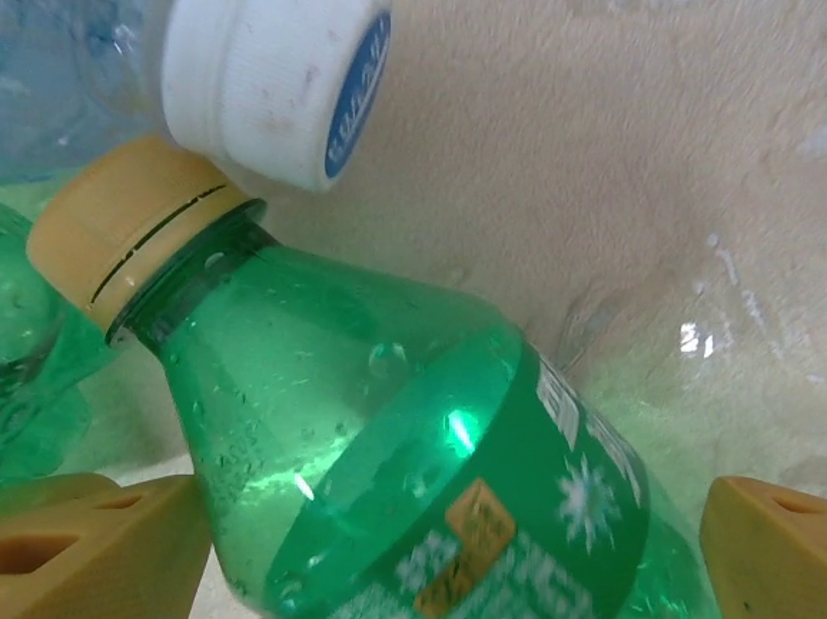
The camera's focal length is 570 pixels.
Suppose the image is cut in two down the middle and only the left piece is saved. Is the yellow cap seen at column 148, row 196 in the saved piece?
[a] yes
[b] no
[a]
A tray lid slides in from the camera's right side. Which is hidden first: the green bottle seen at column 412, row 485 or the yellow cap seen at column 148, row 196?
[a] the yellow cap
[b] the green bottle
[b]
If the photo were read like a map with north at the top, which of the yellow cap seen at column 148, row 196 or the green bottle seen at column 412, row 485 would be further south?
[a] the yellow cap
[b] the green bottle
[b]
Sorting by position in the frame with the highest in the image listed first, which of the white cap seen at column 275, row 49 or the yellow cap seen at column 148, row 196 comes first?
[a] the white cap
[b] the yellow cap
[a]
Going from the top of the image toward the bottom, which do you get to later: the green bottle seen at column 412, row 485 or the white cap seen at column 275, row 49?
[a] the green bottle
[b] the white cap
[a]
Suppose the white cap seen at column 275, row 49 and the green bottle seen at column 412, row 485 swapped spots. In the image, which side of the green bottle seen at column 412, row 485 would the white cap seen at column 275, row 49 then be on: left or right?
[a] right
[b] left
[a]
